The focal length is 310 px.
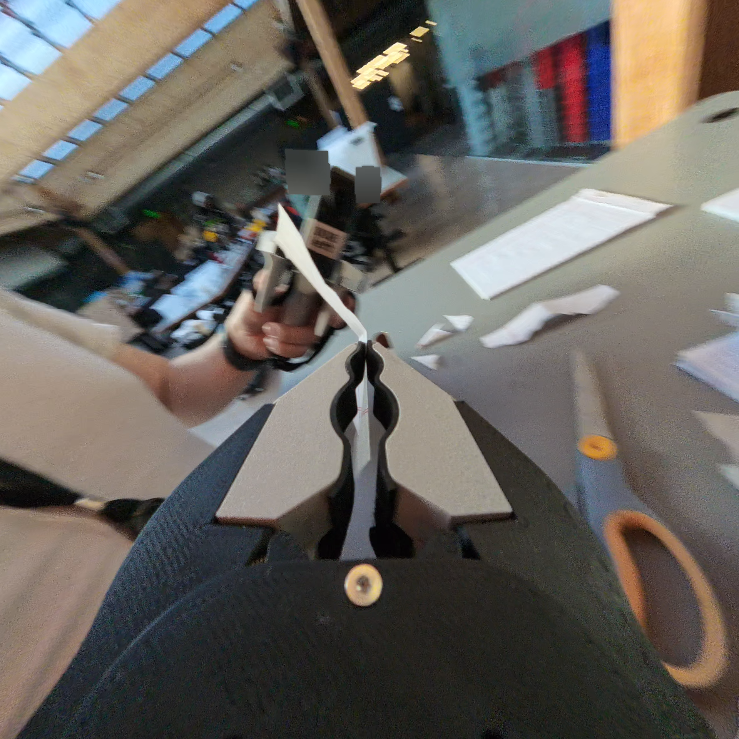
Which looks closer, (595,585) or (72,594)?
(595,585)

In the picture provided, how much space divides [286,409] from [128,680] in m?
0.060

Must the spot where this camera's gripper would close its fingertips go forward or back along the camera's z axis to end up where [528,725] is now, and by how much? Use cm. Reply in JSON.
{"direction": "back", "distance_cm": 11.6}

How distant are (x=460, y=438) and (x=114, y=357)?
1.321ft

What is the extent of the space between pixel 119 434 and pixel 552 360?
1.239 feet

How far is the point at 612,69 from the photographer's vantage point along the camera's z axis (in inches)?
94.85

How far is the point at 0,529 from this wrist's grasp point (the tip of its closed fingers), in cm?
24.5

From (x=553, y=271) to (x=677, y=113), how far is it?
0.599 meters

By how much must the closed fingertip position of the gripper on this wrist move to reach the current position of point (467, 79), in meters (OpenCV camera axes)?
(1.201, -3.543, 3.643)

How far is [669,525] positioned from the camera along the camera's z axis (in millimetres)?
165

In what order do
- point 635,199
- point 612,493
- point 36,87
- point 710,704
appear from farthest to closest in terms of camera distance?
point 36,87
point 635,199
point 612,493
point 710,704

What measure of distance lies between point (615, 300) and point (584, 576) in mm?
313

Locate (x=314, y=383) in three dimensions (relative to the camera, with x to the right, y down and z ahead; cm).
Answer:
(-1.9, 0.5, 10.5)

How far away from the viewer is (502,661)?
43 millimetres

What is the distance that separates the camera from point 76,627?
18.7 centimetres

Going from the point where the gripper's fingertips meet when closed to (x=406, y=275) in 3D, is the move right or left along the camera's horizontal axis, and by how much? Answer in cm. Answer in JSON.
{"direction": "right", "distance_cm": 6.5}

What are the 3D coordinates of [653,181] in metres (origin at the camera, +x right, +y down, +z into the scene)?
(0.349, -0.231, 0.381)

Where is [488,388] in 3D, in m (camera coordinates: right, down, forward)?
(0.109, 0.018, 0.284)

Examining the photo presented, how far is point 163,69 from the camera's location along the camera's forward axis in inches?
195.09

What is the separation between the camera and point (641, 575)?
0.157 m

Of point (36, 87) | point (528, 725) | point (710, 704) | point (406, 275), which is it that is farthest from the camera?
point (36, 87)

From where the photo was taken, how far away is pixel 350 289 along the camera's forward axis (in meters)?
0.224

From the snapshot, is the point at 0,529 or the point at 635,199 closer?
the point at 0,529

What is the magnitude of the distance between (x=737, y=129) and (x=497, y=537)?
24.18 inches

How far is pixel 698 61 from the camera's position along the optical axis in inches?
21.65

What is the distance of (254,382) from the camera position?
2.723m
